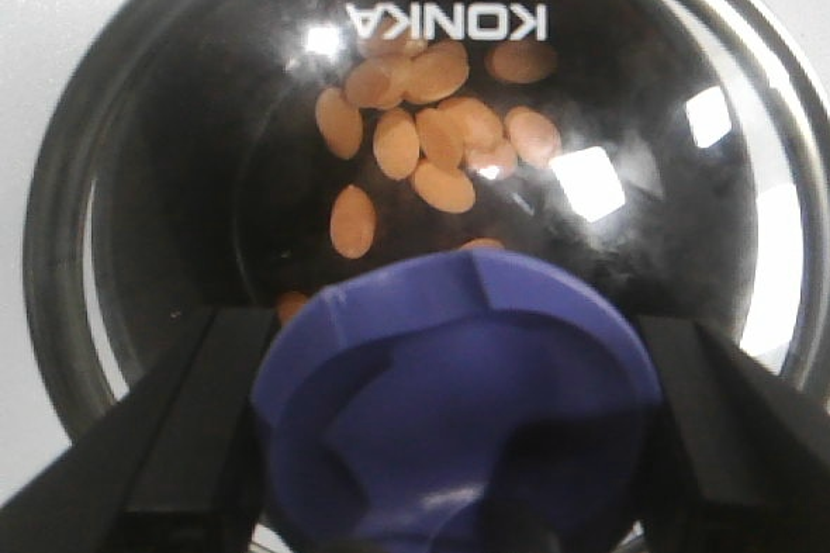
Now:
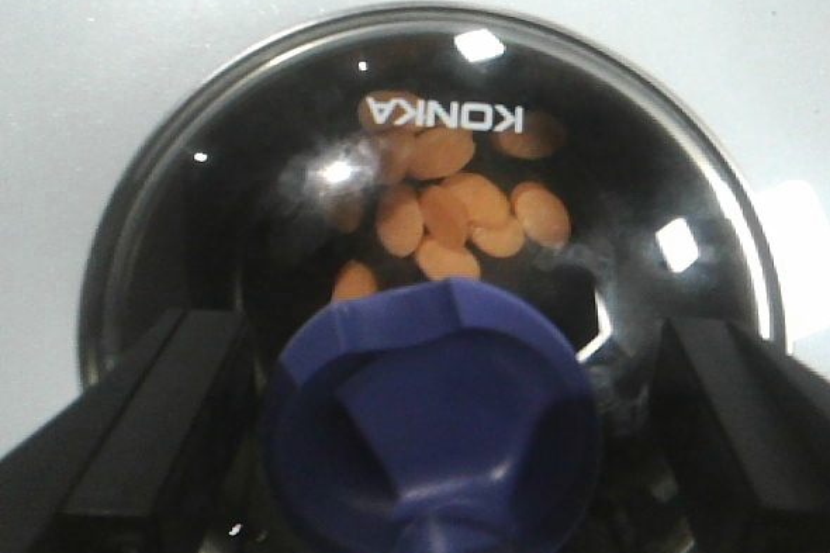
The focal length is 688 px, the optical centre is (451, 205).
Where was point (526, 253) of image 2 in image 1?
[518, 173]
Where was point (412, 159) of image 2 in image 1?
[409, 84]
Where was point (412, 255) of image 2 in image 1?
[409, 178]
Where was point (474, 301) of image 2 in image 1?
moved
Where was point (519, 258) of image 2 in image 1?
[512, 177]
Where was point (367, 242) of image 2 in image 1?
[363, 166]
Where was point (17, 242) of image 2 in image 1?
[23, 168]
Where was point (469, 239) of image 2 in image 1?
[463, 161]
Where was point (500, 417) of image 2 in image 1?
moved
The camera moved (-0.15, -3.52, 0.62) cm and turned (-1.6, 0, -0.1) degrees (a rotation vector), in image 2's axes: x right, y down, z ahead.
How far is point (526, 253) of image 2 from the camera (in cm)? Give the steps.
In image 1: (518, 173)
Lens distortion: small
With the camera's turn undone = (518, 173) rotated by (1.6, 0, 0.1) degrees = (518, 154)
Shift in y = 154 - 253 = -99 px
Pixels from centre = 154 - 205 = -51 px
Depth = (focal length × move down - pixels from centre × move ahead) / shift = (688 × (-3.52) - (-51) × 0.62) / (-99) = (-2421.76 - (-31.62)) / (-99) = -2390.14 / (-99) = 24.1 cm
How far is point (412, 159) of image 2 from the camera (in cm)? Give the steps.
In image 1: (409, 84)
Lens distortion: small
With the camera's turn undone = (409, 84) rotated by (1.6, 0, 0.1) degrees = (409, 64)
Shift in y = 64 - 159 = -95 px
Pixels from centre = 64 - 205 = -141 px
Depth = (focal length × move down - pixels from centre × move ahead) / shift = (688 × (-3.52) - (-141) × 0.62) / (-95) = (-2421.76 - (-87.42)) / (-95) = -2334.34 / (-95) = 24.6 cm
